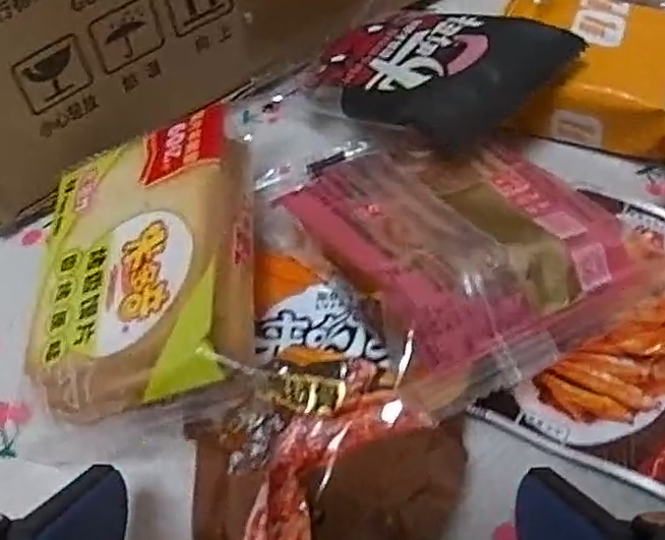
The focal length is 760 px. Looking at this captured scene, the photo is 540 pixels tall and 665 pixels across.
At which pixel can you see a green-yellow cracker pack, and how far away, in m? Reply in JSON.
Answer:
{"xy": [128, 288], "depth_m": 0.169}

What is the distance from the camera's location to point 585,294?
0.523 feet

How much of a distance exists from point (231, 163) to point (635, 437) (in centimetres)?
11.7

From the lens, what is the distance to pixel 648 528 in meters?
0.10

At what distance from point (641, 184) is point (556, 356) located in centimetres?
7.9

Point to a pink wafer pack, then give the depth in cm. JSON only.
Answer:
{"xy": [456, 265], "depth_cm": 15.9}

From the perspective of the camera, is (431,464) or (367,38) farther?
(367,38)

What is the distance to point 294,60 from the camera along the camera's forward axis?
9.72 inches

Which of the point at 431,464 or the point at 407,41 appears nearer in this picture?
the point at 431,464

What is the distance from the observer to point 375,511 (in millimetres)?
141

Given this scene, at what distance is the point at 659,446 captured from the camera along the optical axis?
154mm

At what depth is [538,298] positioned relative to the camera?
0.16m

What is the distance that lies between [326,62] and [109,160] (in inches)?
2.81

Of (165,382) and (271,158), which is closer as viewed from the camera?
(165,382)

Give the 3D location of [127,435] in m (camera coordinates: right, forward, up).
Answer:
(-0.046, 0.162, -0.037)

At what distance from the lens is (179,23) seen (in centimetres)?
21.1

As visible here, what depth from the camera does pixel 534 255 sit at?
0.528 ft

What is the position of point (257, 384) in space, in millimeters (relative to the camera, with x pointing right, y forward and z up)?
(-15, 154, -24)

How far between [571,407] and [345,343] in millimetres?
53
